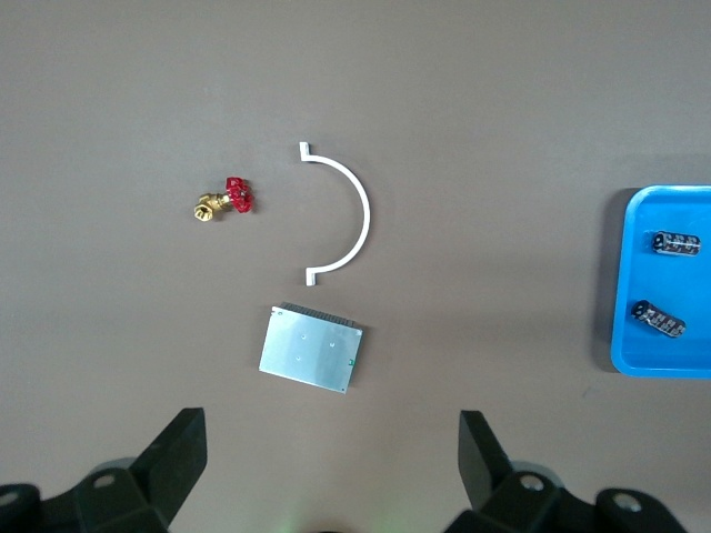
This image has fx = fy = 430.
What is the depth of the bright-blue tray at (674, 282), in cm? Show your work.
Real size ≈ 26.4 cm
Edges: (661, 185), (661, 376)
Size in the image = 376 − 185 = 191 px
Depth = focal length × real size / size in the image = 430 × 26.4 / 191 = 59.4 cm
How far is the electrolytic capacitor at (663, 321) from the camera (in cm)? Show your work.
Real size ≈ 7.3 cm
Edges: (634, 305), (683, 332)
Size in the image = √((683 − 634)² + (332 − 305)²) = 56 px
Depth = focal length × real size / size in the image = 430 × 7.3 / 56 = 56.1 cm
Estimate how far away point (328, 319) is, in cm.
61.4
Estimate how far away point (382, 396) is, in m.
0.654
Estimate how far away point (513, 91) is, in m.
0.574
